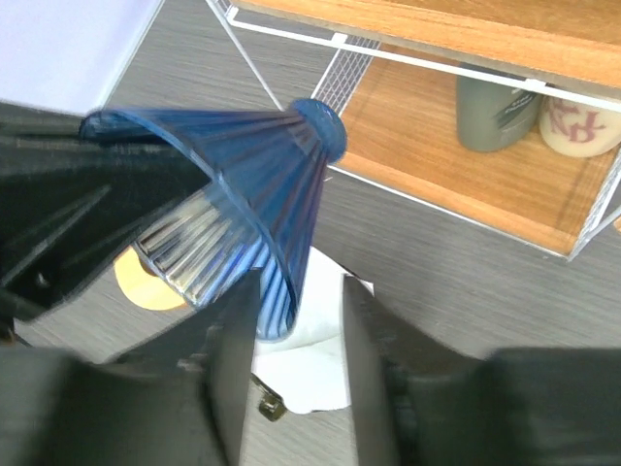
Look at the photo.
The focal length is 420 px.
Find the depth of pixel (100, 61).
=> About 73.2 cm.
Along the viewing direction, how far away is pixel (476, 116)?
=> About 38.6 cm.
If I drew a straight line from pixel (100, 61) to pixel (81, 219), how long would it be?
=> About 72.0 cm.
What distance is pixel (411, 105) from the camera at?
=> About 49.4 cm.
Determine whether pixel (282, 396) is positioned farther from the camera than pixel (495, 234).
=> No.
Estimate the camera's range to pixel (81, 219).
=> About 14.4 cm.
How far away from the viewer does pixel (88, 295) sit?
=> About 59.1 cm.
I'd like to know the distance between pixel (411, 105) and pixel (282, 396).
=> About 37.1 cm.
